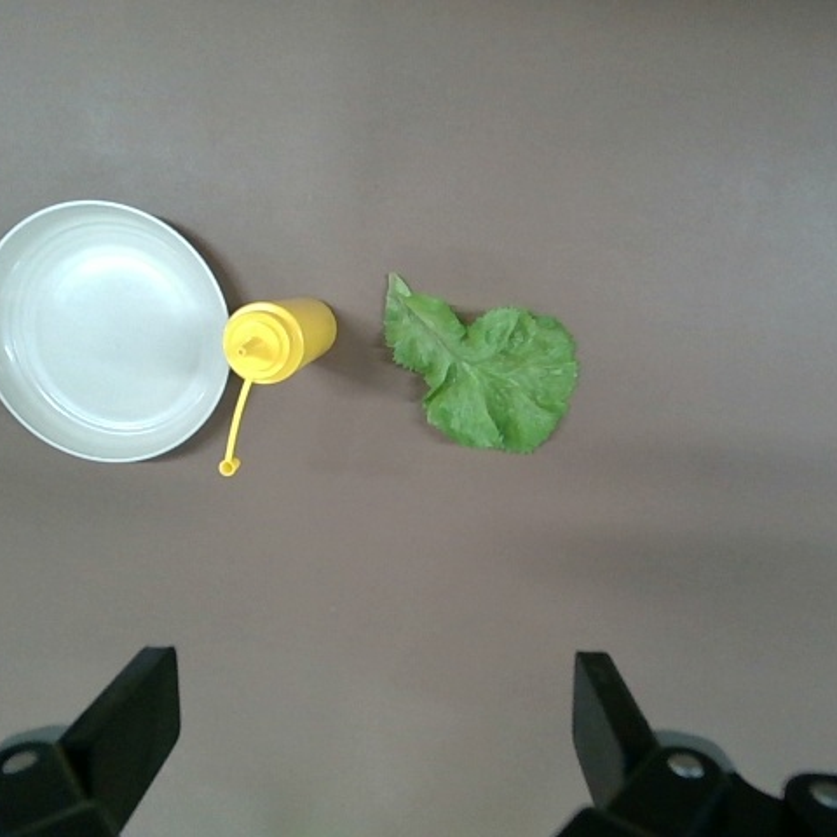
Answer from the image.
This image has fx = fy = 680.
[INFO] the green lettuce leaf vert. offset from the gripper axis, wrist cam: up 5.4 cm
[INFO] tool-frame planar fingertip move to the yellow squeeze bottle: left 7.3 cm; up 8.0 cm
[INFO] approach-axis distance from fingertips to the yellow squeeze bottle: 22.7 cm
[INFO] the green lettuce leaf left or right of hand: right
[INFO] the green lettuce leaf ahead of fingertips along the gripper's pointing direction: 36.4 cm
